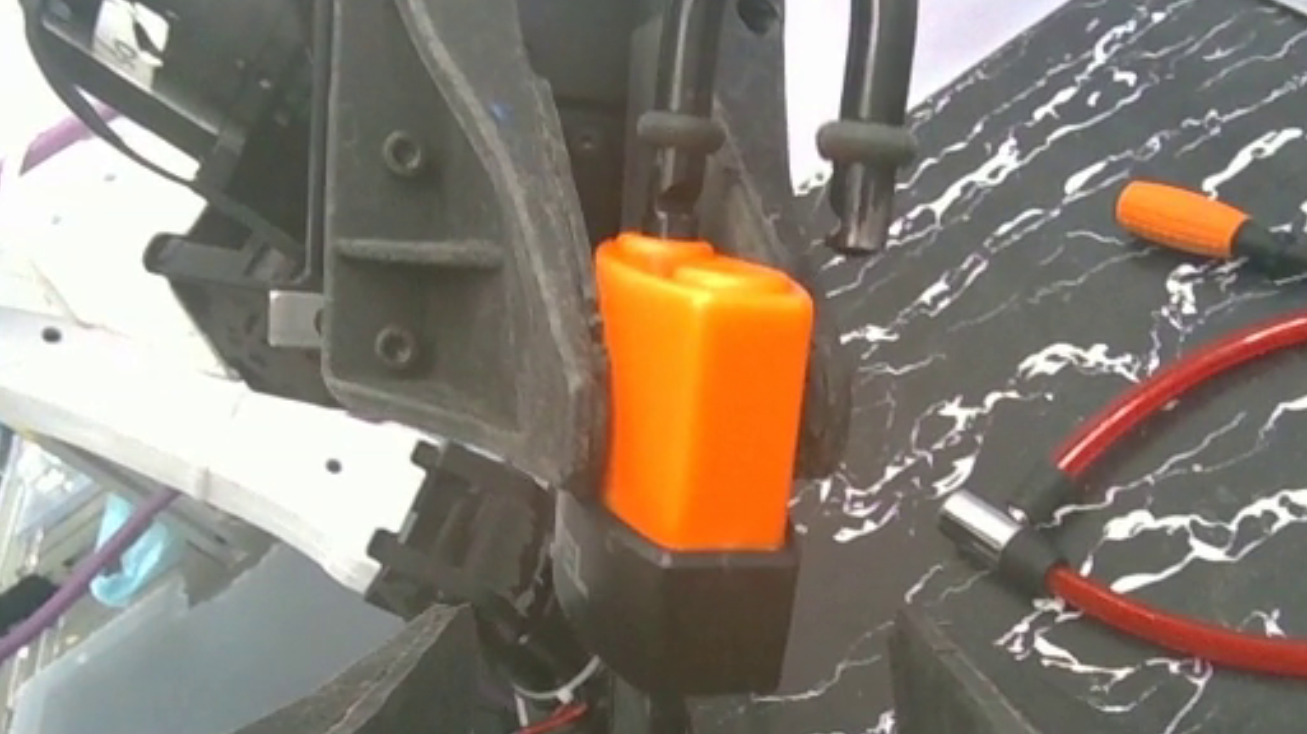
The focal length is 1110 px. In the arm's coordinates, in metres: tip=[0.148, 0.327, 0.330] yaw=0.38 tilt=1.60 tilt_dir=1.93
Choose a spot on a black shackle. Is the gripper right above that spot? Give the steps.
Black shackle: at (867, 141)
Where the gripper would land: (641, 613)
Gap right in the image ≈ 0.053 m
Gap up in the image ≈ 0.011 m
Image right, in the arm's axes = (cos(yaw), sin(yaw)) = (cos(0.38), sin(0.38)) = (0.929, 0.371)
Image up, in the arm's axes = (-sin(yaw), cos(yaw)) = (-0.371, 0.929)
Move = gap right · image right + gap up · image up = 0.053 · (0.929, 0.371) + 0.011 · (-0.371, 0.929) = (0.045, 0.030) m
New position = tip + move = (0.148, 0.327) + (0.045, 0.030) = (0.193, 0.357) m
Distance to move = √(0.045² + 0.030²) = 0.054 m
Lined up (within 0.02 m)? 0.054 ≥ 0.02, so no
